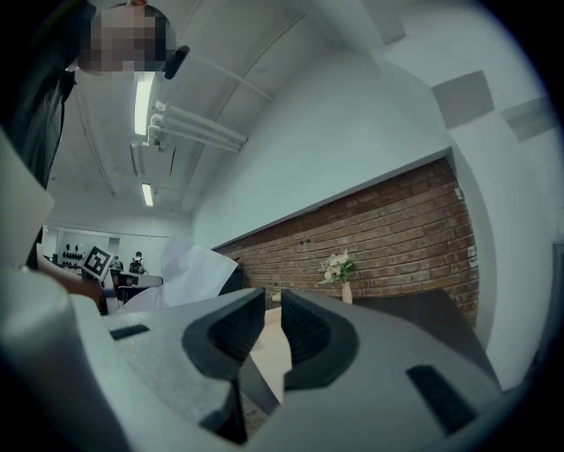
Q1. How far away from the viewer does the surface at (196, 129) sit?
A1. ~1.40 metres

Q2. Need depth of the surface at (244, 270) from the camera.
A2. ~1.75 metres

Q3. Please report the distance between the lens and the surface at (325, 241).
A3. ~0.96 metres

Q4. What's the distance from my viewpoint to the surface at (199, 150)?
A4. ~2.13 metres

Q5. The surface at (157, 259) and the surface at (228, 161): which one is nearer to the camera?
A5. the surface at (228, 161)

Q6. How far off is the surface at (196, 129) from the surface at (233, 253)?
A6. ~1.89 metres

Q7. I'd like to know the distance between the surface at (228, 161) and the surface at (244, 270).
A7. ~1.87 metres

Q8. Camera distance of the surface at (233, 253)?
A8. ~2.01 metres

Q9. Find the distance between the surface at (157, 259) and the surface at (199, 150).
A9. ~3.51 metres

